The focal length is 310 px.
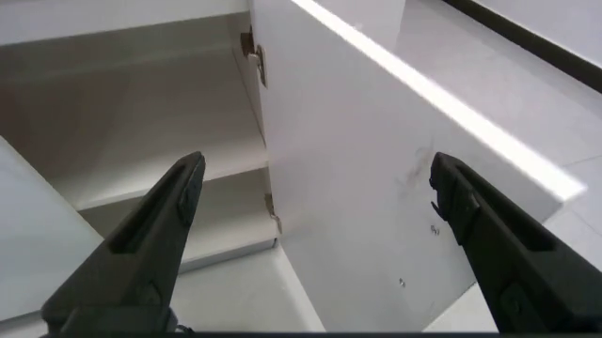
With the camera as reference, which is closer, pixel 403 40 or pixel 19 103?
pixel 19 103

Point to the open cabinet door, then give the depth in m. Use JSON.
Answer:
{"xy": [377, 161], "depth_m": 0.250}

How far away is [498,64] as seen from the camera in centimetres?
155.4

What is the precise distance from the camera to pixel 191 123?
2.237 ft

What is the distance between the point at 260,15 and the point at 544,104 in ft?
4.96

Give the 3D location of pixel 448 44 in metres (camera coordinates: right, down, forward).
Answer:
(0.837, -0.694, 1.692)

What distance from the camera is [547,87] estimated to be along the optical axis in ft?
4.68

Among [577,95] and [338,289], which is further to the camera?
[577,95]

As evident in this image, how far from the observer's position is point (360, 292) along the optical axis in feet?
1.30

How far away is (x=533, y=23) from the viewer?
1522mm

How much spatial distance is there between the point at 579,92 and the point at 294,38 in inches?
67.29

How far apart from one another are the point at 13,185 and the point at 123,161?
17.6cm

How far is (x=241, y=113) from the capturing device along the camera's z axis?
69.8 centimetres

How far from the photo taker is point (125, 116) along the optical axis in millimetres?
703

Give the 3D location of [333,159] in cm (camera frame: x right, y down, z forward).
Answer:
(3.8, -1.0, 32.8)

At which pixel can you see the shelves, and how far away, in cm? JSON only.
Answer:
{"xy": [132, 161], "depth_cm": 61.9}

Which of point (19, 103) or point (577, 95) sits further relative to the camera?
point (577, 95)

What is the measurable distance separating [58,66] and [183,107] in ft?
1.26

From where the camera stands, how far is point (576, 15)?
53.09 inches
